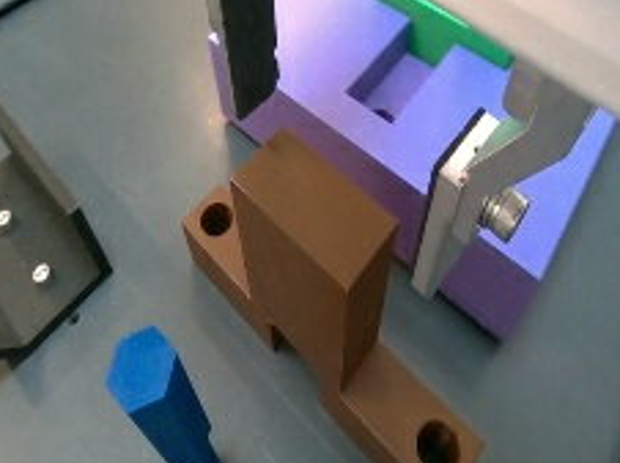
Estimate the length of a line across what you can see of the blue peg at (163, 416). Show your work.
True size ≈ 2.3 cm
Endpoints: (140, 428), (197, 400)
Size in pixels = √((197 - 140)² + (428 - 400)²) = 64 px
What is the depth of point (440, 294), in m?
0.256
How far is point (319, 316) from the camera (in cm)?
17.0
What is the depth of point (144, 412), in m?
0.131
